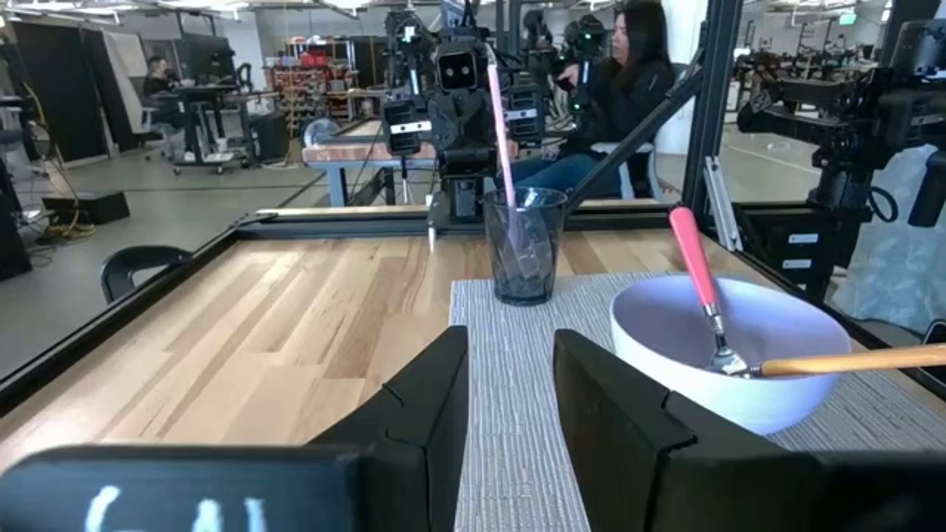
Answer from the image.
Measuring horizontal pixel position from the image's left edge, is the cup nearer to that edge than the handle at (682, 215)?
Yes
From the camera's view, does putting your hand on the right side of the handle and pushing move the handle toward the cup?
Yes
